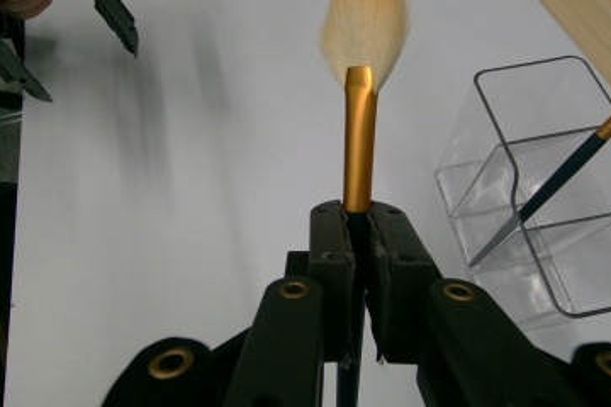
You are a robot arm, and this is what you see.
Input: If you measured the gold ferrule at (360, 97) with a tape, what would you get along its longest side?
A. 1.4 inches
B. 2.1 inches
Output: A
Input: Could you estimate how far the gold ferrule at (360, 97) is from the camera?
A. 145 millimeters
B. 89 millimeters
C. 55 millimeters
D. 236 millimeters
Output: B
